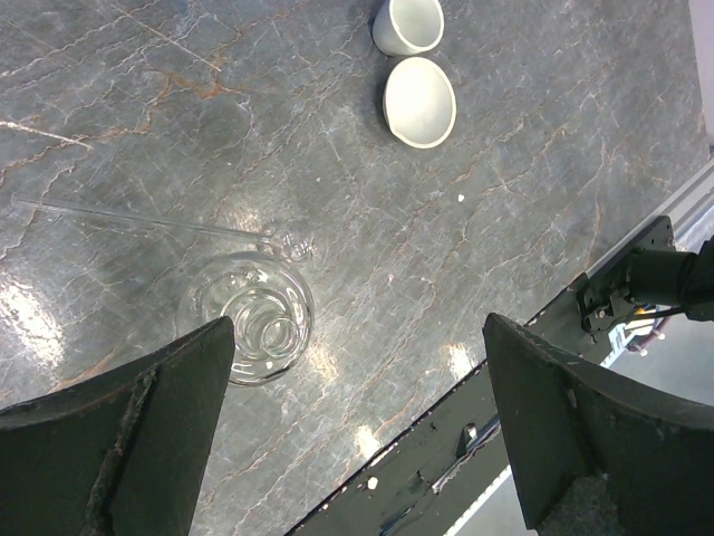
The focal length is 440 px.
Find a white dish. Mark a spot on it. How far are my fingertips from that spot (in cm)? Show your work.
Where the fingertips would meet: at (358, 324), depth ≈ 14.9 cm
White dish: at (420, 99), depth ≈ 33.2 cm
Forward = object depth - fingertip depth = 33.2 - 14.9 = 18.3 cm
Right of the fingertips ≈ 4.5 cm
Down from the fingertips ≈ -14.8 cm
Straight-line distance = √(forward² + right² + down²) = √(18.3² + 4.5² + (-14.8)²) = 24.0 cm
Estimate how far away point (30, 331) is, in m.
0.232
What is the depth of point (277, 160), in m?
0.295
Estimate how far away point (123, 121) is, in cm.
24.7
